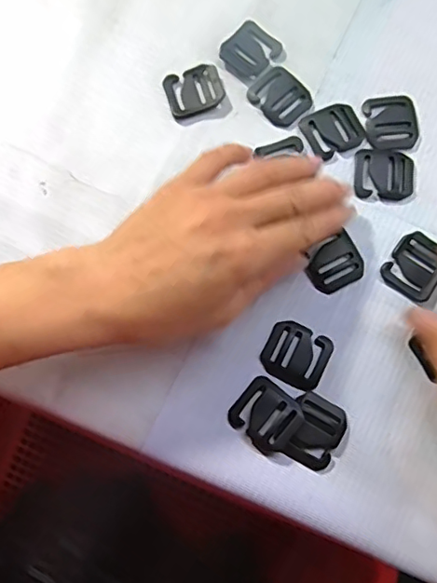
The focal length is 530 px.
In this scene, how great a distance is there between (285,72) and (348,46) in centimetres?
4.6

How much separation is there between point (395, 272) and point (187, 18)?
0.210 meters

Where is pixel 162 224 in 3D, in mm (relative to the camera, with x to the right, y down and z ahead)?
(-27, -32, 252)

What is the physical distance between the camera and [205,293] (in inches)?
9.77

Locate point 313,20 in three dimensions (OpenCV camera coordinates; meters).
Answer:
(0.062, -0.176, 0.346)

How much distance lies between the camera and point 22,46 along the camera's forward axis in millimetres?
336

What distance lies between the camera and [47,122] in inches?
12.92

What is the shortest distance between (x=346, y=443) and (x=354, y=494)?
0.085 feet

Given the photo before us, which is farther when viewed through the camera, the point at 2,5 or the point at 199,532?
the point at 199,532

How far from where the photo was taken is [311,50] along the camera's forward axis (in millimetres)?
340

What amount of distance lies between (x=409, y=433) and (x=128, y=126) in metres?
0.244

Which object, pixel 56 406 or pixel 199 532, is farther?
pixel 199 532

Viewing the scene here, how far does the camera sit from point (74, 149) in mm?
325

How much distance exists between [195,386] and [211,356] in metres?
0.019

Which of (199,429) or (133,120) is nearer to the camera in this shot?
(199,429)

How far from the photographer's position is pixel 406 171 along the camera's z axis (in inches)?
12.58

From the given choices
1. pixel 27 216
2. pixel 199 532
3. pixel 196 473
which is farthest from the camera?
pixel 199 532

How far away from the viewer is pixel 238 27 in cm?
34.2

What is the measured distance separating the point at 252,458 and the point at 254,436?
13 mm

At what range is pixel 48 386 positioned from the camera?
0.940ft

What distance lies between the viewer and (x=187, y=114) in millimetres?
329

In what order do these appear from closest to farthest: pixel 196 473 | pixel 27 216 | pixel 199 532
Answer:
pixel 196 473
pixel 27 216
pixel 199 532

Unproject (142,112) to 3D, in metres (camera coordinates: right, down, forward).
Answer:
(-0.048, -0.113, 0.332)
